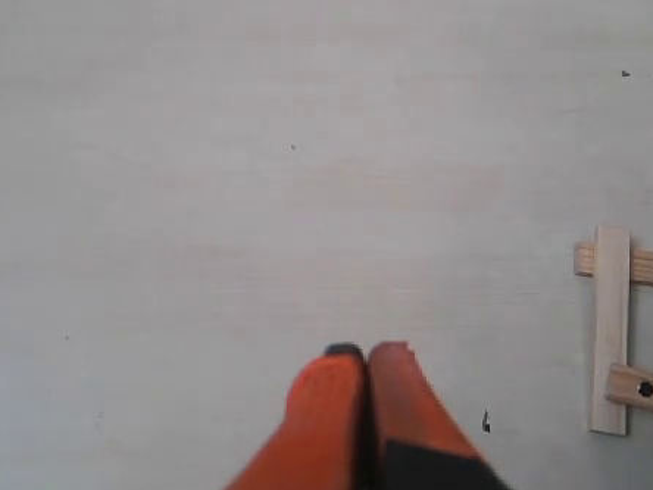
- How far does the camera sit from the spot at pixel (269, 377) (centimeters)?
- 36cm.
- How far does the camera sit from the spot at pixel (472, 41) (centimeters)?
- 46cm.
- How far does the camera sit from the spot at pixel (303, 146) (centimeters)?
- 41cm.
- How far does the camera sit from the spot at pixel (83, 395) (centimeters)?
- 35cm.
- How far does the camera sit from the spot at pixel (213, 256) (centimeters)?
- 38cm.
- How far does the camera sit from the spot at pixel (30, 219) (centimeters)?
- 38cm.
